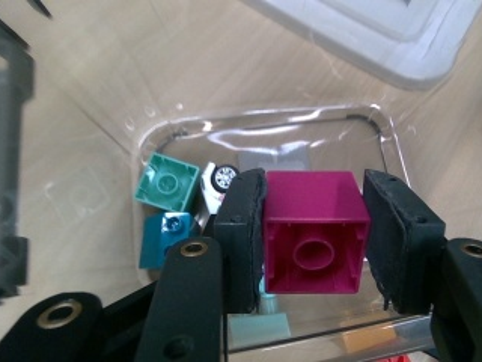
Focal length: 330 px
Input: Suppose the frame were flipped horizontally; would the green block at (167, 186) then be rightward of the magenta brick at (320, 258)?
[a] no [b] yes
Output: b
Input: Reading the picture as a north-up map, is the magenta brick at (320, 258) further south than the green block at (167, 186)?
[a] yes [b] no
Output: a
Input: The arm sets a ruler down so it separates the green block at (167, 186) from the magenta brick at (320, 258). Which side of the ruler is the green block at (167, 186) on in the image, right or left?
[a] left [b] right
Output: a
